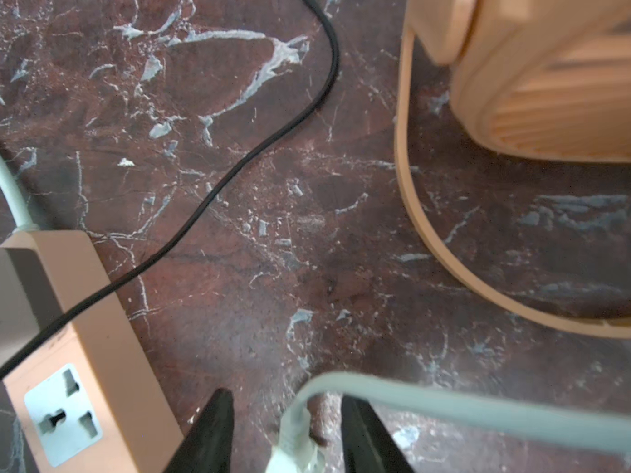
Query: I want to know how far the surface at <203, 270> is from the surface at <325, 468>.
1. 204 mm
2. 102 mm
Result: 2.
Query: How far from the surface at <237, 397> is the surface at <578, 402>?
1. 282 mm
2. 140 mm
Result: 2.
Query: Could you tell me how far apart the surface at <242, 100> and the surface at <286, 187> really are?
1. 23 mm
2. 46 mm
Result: 2.
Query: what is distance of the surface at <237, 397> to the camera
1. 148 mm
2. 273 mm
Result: 1.
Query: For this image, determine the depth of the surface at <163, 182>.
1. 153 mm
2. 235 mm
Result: 1.
